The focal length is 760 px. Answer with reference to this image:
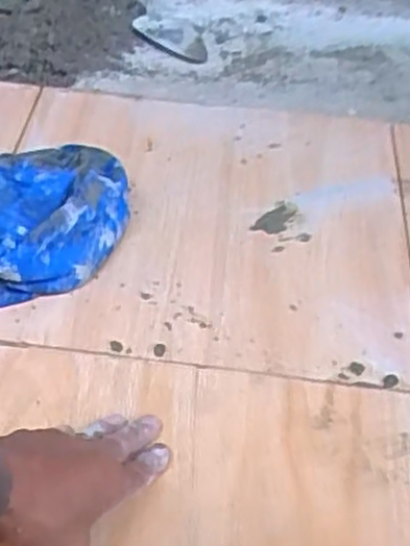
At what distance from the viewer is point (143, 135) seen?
2.724 feet

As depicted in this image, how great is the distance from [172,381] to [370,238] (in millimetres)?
261

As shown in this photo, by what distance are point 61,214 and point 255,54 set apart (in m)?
0.523

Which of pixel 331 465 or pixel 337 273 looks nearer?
pixel 331 465

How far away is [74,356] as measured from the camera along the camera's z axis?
1.982ft

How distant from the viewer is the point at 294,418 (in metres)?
0.573

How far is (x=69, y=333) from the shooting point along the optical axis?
0.621 meters

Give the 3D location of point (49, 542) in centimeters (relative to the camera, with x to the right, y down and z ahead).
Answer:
(-8.5, 14.7, 39.5)

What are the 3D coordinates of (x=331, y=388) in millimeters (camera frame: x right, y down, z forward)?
(100, 91, 600)

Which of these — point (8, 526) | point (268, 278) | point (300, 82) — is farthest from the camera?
point (300, 82)

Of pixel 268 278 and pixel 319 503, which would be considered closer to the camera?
pixel 319 503

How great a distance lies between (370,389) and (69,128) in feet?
1.414

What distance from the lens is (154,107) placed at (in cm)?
89.7

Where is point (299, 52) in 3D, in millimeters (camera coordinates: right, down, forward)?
(125, -291, 1068)

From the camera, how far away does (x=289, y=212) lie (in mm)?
760

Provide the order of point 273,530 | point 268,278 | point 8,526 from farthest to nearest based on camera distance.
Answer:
1. point 268,278
2. point 273,530
3. point 8,526

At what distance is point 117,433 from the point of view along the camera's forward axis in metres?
0.520

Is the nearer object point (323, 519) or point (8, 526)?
point (8, 526)

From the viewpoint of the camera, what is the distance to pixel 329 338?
2.112 ft

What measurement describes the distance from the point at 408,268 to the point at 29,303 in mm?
343

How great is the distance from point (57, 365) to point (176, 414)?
0.108 m

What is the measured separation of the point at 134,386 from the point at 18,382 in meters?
0.091

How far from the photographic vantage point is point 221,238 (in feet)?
2.352
